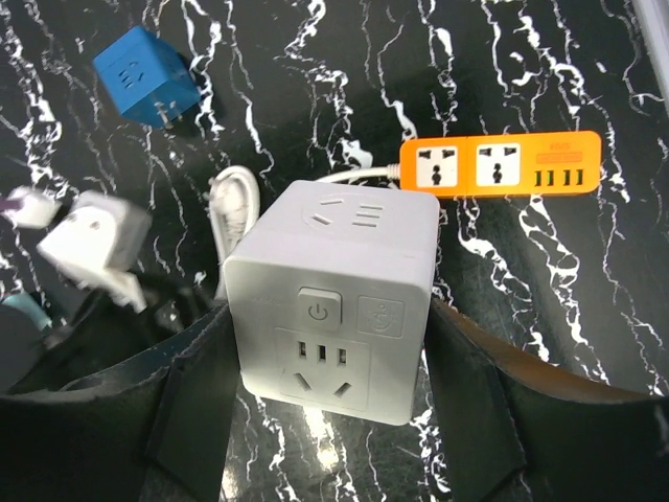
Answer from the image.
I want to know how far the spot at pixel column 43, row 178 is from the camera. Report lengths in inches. Estimated at 18.2 in.
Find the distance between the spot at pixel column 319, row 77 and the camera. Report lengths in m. Looks like 0.391 m.
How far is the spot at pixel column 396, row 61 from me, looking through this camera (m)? Maybe 0.376 m.
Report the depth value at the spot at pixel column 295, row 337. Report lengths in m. Approximately 0.120 m.
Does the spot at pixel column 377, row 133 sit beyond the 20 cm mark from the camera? yep
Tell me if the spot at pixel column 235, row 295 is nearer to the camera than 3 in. nope
